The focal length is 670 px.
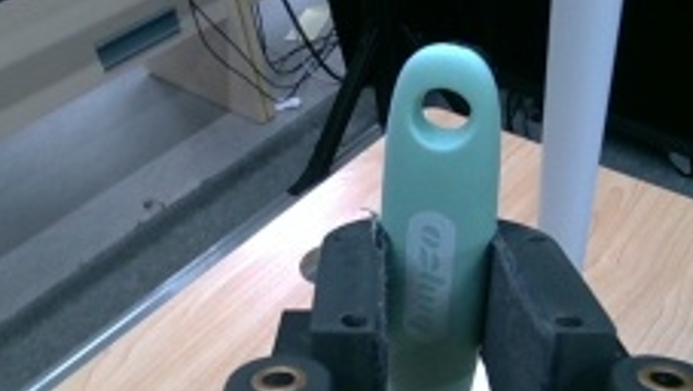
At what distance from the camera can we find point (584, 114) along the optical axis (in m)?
0.205

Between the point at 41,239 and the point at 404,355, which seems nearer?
the point at 404,355

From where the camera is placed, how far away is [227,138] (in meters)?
1.859

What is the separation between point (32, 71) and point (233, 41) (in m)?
0.514

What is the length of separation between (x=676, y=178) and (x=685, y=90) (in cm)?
25.2

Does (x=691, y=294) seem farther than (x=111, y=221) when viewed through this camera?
No

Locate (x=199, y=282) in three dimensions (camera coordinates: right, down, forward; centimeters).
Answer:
(-13.0, 7.8, 58.9)

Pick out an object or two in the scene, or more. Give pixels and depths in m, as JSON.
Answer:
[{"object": "handle", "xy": [438, 255], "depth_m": 0.102}, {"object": "pole", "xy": [584, 38], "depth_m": 0.189}]

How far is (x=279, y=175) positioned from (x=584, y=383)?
5.402 feet

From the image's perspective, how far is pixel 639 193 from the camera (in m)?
0.593

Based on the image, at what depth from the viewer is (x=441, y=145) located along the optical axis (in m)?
0.094

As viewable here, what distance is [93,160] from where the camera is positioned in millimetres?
1867

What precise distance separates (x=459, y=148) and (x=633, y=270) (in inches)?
19.25

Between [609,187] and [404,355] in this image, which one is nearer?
[404,355]

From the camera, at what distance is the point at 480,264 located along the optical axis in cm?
10.3

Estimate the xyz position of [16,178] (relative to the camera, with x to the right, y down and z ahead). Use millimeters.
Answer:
(-908, -44, 1855)

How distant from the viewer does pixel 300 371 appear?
0.072 metres

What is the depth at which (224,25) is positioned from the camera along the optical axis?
66.51 inches
